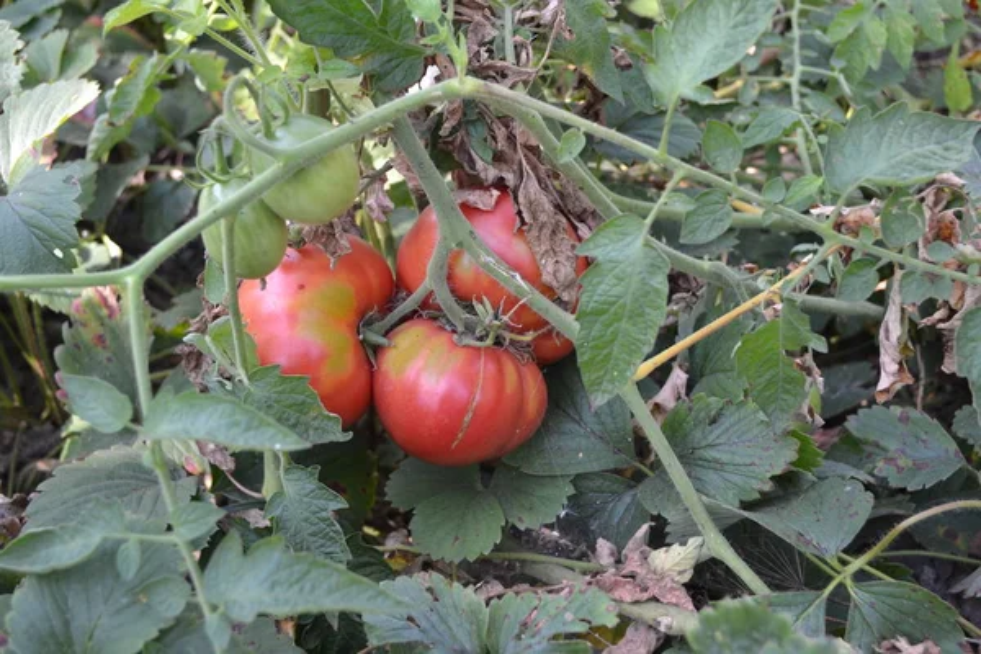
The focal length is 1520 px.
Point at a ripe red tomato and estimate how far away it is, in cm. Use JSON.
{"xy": [481, 282], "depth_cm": 71.9}
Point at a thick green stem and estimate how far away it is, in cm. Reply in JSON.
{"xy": [466, 236], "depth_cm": 68.0}
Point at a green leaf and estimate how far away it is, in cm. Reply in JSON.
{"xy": [286, 582], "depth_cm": 53.7}
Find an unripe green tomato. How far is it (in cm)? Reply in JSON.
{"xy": [314, 179], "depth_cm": 60.0}
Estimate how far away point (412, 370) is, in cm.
71.1
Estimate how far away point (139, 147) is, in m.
0.955
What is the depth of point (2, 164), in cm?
79.0
